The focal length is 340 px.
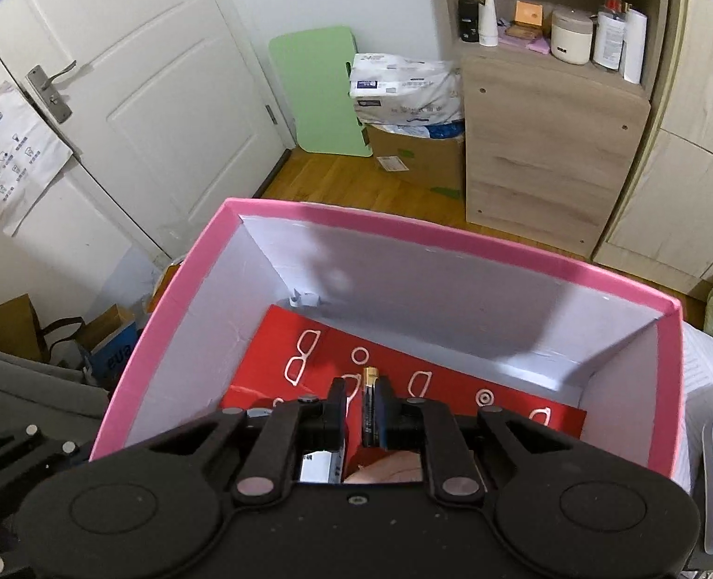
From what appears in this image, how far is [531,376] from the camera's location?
179 millimetres

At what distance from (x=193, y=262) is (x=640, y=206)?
991 millimetres

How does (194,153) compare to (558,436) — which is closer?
(558,436)

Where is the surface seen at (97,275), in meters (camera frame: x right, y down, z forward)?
(-0.795, -0.057, 0.854)

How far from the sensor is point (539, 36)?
1.926 feet

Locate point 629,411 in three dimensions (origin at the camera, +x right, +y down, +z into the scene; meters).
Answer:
(0.112, 0.048, 0.103)

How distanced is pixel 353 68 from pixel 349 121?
0.355 meters

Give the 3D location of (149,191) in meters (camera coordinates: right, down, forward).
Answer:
(-0.663, -0.326, 0.951)

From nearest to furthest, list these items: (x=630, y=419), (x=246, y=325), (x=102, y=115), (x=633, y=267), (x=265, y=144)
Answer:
(x=630, y=419) < (x=246, y=325) < (x=102, y=115) < (x=633, y=267) < (x=265, y=144)

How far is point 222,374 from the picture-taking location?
18.4cm

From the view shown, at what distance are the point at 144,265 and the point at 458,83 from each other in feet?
3.705

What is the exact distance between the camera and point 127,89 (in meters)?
0.740

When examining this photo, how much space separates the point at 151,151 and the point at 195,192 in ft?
0.809

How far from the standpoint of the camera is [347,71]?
1079 millimetres

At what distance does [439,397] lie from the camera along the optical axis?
0.179m

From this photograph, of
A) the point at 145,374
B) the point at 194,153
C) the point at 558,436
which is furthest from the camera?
the point at 194,153

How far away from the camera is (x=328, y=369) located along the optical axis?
7.69 inches

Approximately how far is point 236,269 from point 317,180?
1.293 meters

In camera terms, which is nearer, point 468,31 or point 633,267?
point 468,31

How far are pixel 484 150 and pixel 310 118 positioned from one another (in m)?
0.805

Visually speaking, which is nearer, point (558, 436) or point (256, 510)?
point (256, 510)

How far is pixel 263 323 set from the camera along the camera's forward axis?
0.678ft

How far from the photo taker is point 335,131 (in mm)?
1341
